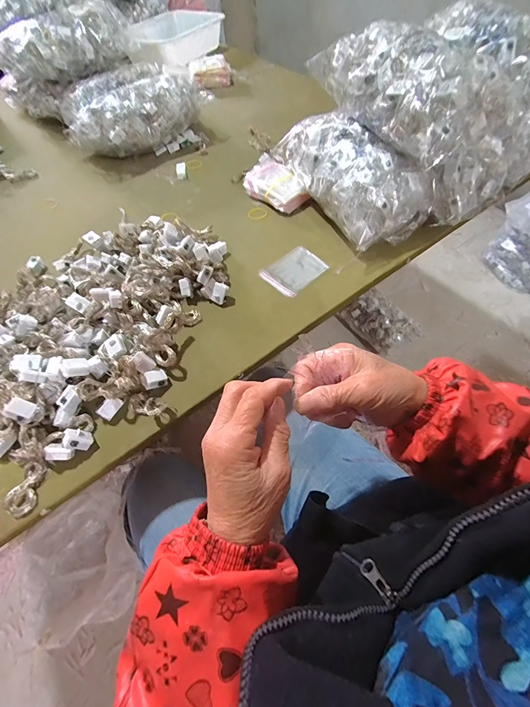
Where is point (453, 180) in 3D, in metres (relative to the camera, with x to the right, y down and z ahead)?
(0.280, -0.257, 0.453)

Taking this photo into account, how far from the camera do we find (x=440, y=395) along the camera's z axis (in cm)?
25.3

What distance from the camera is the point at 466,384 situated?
9.49 inches

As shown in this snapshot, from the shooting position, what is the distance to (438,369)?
10.72 inches

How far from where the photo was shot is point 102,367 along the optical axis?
38.2cm

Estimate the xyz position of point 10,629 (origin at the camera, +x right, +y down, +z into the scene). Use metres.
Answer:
(-0.603, 0.655, 0.726)

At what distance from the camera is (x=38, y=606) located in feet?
2.370

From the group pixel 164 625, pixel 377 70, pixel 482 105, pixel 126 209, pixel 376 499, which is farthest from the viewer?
pixel 126 209

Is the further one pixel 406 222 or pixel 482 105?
pixel 406 222

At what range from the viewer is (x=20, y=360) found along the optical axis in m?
0.363

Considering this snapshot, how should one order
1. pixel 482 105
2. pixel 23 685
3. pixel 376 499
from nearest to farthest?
pixel 376 499
pixel 482 105
pixel 23 685

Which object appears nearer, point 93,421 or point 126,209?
point 93,421

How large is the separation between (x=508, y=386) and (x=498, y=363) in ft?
2.866

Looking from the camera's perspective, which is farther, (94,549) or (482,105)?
(94,549)

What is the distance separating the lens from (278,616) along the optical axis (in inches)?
6.52

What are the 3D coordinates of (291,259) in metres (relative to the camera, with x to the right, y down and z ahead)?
(0.041, -0.149, 0.484)

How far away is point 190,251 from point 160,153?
0.415 meters

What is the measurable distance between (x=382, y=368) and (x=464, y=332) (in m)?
0.993

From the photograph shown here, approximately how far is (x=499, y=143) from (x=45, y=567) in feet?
4.165

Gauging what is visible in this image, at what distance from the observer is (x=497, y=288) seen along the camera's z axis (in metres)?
1.144

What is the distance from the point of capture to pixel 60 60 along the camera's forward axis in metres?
0.693

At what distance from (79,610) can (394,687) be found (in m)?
0.862

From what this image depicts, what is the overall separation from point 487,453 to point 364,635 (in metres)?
0.156
